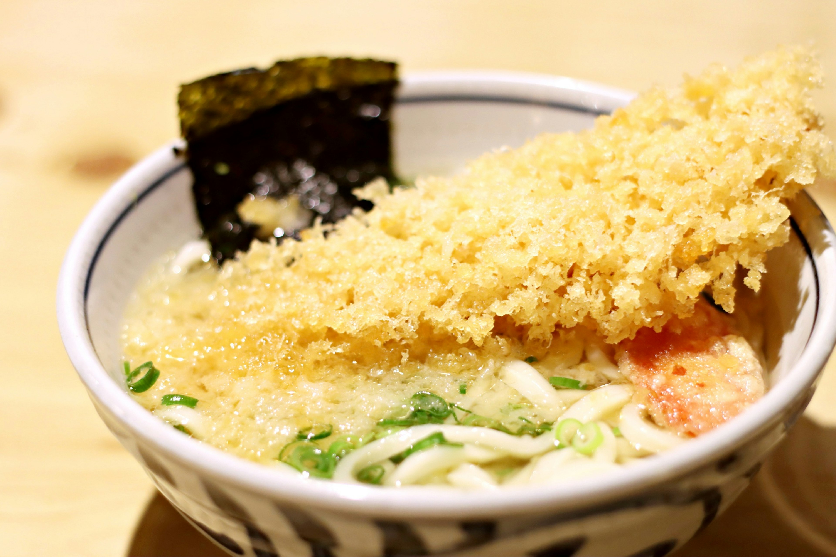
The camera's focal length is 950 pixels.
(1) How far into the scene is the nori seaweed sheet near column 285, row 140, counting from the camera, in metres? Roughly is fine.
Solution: The camera is 0.26 metres from the nori seaweed sheet near column 285, row 140.
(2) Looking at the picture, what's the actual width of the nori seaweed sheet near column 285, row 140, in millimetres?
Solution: Something like 57 millimetres.
